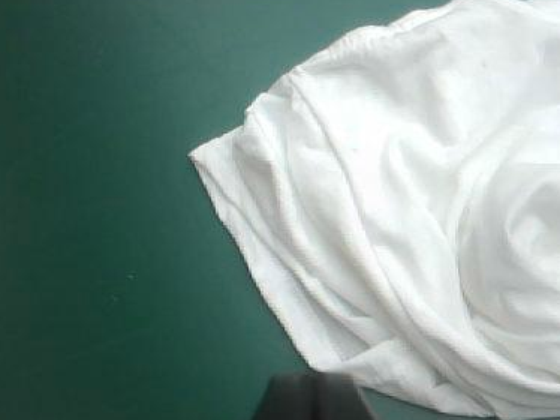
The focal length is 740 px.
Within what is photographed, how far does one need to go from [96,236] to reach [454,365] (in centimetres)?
19.5

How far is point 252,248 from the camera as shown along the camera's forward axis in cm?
38.3

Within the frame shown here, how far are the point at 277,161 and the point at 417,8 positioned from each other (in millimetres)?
122

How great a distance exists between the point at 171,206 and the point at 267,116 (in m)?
0.07

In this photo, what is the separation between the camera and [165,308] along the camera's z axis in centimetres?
37.8

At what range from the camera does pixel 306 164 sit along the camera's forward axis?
1.286 feet

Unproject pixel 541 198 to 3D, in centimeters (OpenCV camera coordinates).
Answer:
(13.7, -0.6, 38.4)

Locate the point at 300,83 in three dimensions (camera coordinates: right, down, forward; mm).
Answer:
(11, -69, 404)

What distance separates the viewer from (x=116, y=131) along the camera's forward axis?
0.41 meters

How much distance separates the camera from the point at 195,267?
1.258 feet

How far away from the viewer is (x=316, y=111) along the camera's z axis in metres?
0.40

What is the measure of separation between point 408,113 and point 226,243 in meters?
0.12

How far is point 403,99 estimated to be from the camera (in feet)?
1.32

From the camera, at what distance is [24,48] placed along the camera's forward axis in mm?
428

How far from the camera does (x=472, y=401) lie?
356 mm

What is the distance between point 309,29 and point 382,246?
0.13m

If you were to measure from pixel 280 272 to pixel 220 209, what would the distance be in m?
0.05

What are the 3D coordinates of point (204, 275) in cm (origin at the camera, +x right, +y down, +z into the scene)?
(-3.9, 3.4, 38.2)
